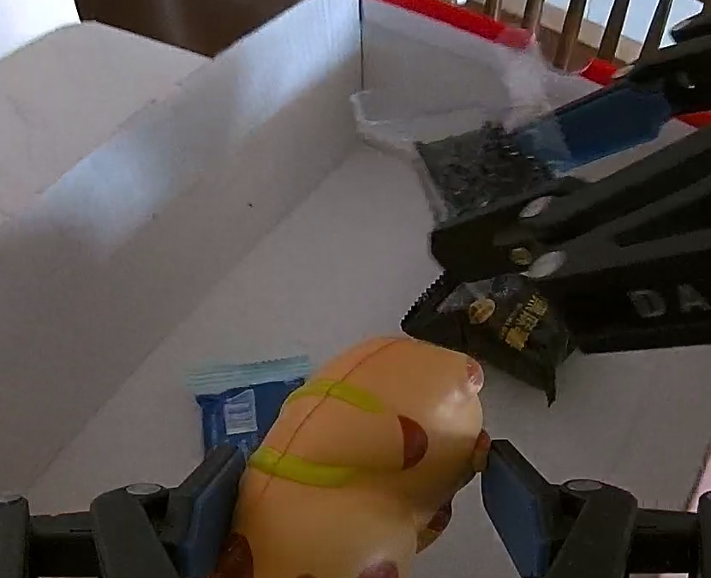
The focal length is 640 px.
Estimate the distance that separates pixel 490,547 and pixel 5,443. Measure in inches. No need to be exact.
7 in

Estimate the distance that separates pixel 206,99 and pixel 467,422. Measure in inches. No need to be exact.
7 in

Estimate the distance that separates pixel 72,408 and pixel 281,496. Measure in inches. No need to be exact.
6 in

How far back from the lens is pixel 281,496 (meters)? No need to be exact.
0.12 m

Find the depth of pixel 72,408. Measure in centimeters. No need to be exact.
24 cm

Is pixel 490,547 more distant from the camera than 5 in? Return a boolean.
true

